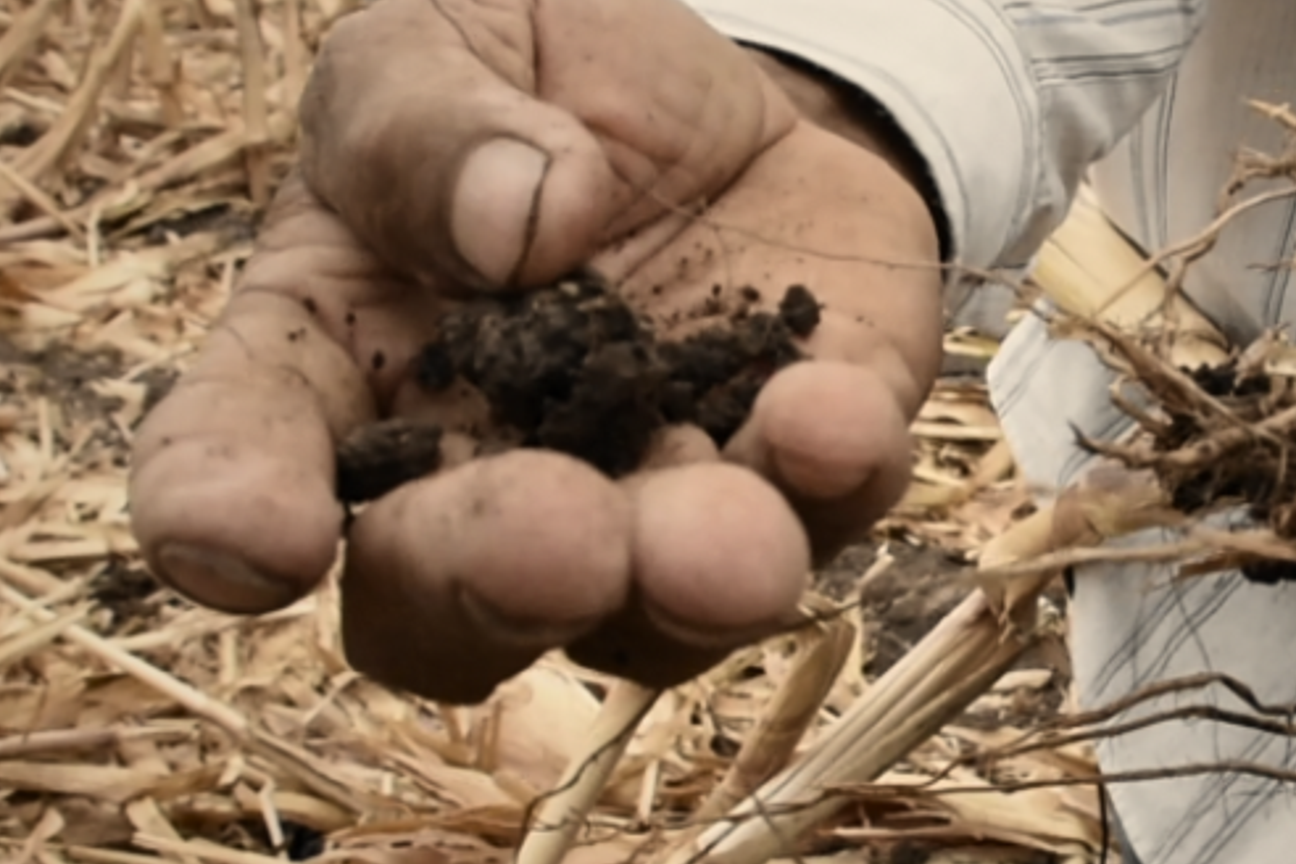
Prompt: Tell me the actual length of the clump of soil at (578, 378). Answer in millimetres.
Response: 75 mm

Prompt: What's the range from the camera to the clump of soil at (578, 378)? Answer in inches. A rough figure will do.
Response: 17 in

